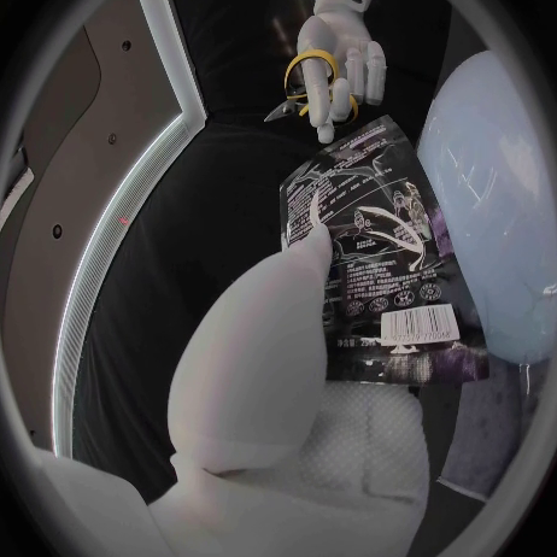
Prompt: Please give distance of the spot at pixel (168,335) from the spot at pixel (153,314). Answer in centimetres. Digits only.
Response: 14.3

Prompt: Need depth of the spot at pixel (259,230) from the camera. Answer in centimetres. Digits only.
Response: 72.9

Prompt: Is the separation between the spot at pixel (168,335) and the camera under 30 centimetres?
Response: Nope.

